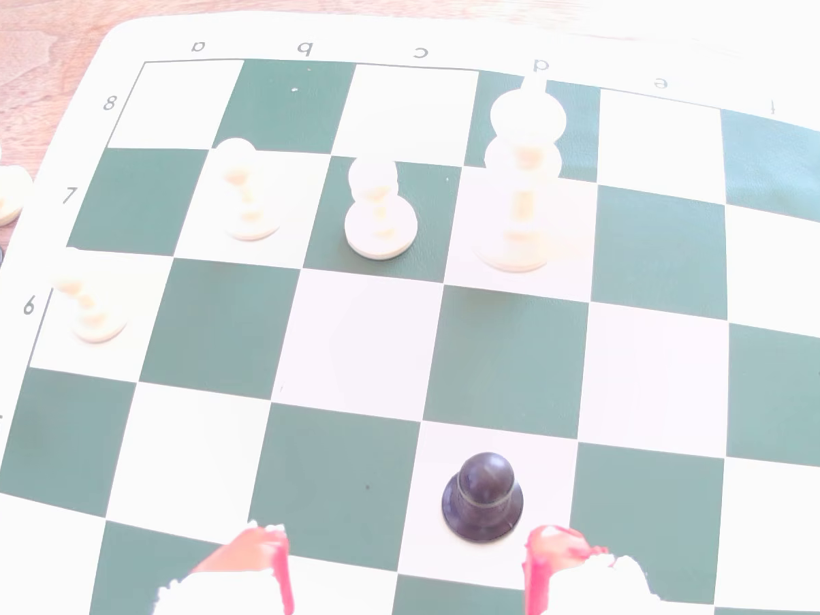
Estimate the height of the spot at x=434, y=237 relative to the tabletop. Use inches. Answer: 0.0 inches
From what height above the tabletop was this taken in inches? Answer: 7.5 inches
